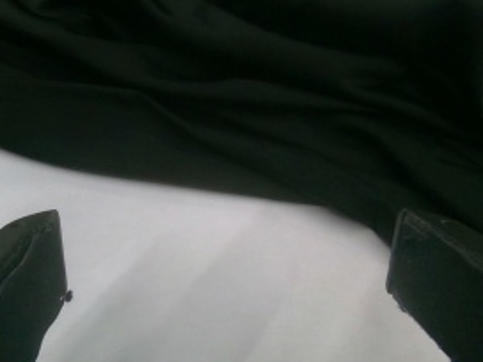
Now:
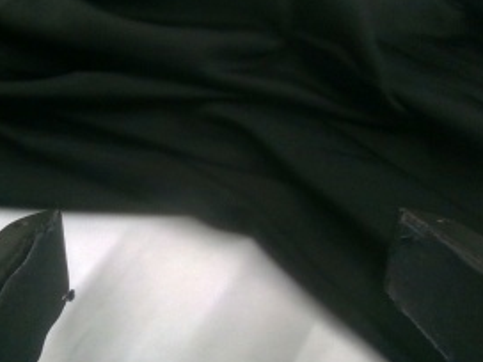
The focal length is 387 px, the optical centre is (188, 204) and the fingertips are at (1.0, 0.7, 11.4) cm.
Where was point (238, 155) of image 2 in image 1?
[366, 159]
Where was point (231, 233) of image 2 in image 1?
[356, 224]
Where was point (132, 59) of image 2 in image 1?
[278, 74]
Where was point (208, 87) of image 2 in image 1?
[344, 101]
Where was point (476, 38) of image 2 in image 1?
out of view
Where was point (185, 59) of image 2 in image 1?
[323, 77]
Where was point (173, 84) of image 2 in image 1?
[310, 97]
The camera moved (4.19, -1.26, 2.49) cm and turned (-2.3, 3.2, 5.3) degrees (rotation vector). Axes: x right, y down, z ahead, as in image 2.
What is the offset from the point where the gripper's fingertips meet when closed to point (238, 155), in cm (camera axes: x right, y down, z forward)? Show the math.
Match in image 1: (366, 159)
Lens distortion: small
Corrected for the turn = (366, 159) rotated by (2.3, -3.2, -5.3) degrees = (336, 129)
Parallax in x = 336 − 238 = 98 px
Pixels from centre = 336 − 188 = 148 px
Depth = (focal length × move right − pixels from centre × move ahead) / parallax = (387 × 4.19 − 148 × 2.49) / 98 = (1621.53 − 368.52) / 98 = 1253.01 / 98 = 12.8 cm
Right of the camera = (x − centre x) × depth / focal length = (238 − 188) × 12.8 / 387 = 1.7 cm
Down from the camera = (y − centre y) × depth / focal length = (155 − 204) × 12.8 / 387 = -1.6 cm
From the fingertips = (right, down, depth) − fingertips = (1.7, -1.6, 12.8) − (1.0, 0.7, 11.4) = (0.7, -2.3, 1.4) cm
Between the fingers? no
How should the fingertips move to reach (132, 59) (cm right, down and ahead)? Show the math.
Match in image 1: (278, 74)
Lens distortion: small
Corrected for the turn = (278, 74) rotated by (2.3, -3.2, -5.3) degrees = (244, 51)
Parallax in x = 244 − 132 = 112 px
Pixels from centre = 244 − 188 = 56 px
Depth = (focal length × move right − pixels from centre × move ahead) / parallax = (387 × 4.19 − 56 × 2.49) / 112 = (1621.53 − 139.44) / 112 = 1482.09 / 112 = 13.2 cm
Right of the camera = (x − centre x) × depth / focal length = (132 − 188) × 13.2 / 387 = -1.9 cm
Down from the camera = (y − centre y) × depth / focal length = (59 − 204) × 13.2 / 387 = -4.9 cm
From the fingertips = (right, down, depth) − fingertips = (-1.9, -4.9, 13.2) − (1.0, 0.7, 11.4) = (-2.9, -5.6, 1.8) cm
Between the fingers? no
